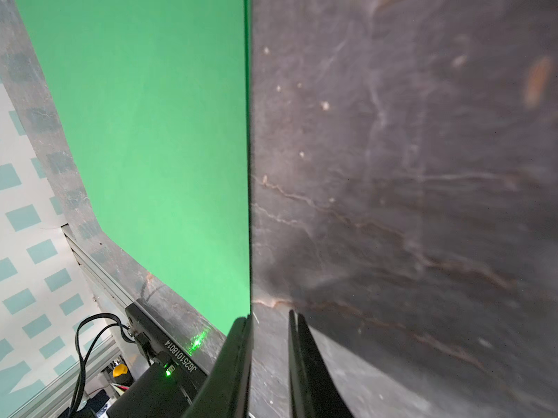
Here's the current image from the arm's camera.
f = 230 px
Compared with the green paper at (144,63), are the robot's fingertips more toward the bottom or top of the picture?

Bottom.

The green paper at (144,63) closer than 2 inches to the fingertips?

Nope.

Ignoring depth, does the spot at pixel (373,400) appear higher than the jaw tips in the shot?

Nope.

